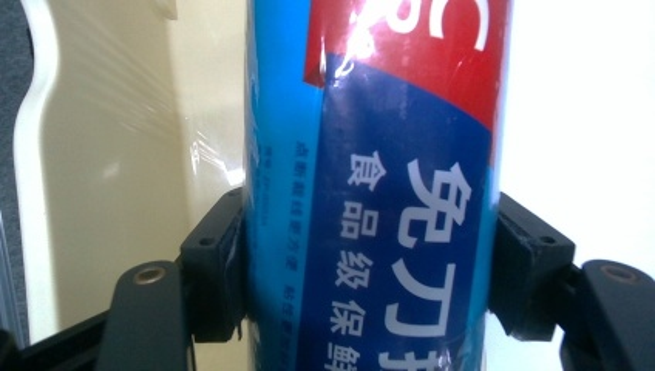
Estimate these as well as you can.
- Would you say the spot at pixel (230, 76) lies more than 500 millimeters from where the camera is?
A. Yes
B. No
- B
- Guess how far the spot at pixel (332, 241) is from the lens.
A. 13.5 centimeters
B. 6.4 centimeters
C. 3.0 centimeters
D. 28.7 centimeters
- B
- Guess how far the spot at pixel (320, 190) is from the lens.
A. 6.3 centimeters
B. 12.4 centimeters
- A
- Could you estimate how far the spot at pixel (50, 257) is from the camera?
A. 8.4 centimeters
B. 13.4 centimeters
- B
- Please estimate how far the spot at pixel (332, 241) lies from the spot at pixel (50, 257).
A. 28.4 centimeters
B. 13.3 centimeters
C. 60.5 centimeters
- B
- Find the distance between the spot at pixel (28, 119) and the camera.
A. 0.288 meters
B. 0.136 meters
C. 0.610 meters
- B
